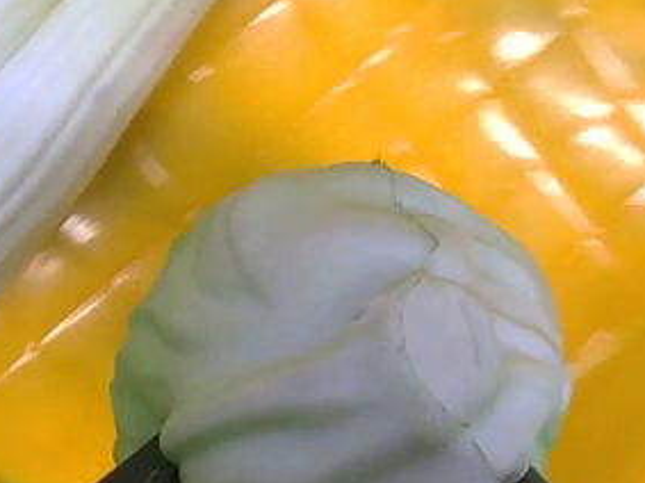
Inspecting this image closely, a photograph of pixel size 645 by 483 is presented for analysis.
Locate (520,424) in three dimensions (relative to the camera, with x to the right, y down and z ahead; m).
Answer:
(0.028, 0.026, 0.121)

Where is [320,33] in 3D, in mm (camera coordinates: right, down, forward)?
(0, -52, 235)

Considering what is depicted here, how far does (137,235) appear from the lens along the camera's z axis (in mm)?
239

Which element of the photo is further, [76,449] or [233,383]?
[76,449]

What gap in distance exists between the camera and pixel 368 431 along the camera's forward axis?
0.374ft

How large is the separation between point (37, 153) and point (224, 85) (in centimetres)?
5.7

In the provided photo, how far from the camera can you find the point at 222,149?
0.781 feet

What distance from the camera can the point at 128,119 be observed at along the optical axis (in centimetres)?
20.5

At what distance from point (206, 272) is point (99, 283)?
114 millimetres

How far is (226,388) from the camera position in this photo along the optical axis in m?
0.122

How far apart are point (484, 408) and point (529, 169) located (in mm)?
139

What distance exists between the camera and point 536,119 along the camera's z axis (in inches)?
9.61

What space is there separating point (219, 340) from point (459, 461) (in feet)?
0.124

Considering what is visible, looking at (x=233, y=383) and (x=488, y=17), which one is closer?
(x=233, y=383)

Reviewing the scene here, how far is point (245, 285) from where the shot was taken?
0.129m

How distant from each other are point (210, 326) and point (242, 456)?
21 mm

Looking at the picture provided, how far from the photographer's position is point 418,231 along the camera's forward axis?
13.1 centimetres

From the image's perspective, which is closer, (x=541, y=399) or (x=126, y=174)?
(x=541, y=399)

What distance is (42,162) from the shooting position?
0.196 metres

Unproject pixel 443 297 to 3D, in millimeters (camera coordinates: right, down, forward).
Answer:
(17, 8, 122)

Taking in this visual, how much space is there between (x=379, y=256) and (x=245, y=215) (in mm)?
23
